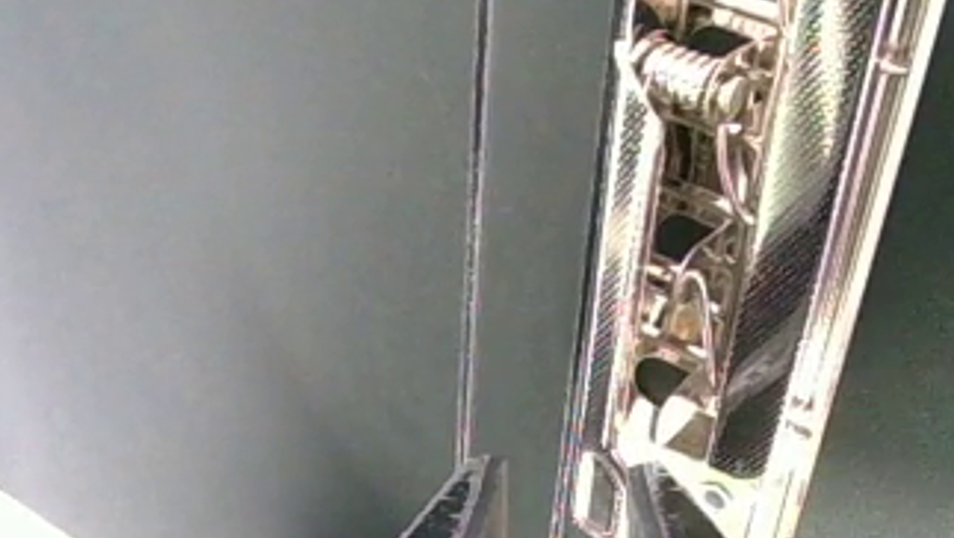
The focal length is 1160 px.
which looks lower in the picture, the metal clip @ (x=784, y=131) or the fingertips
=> The fingertips.
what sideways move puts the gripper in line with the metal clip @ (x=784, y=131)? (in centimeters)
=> Right by 2.5 cm.
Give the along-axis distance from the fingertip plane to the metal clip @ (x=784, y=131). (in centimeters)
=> About 1.9 cm.
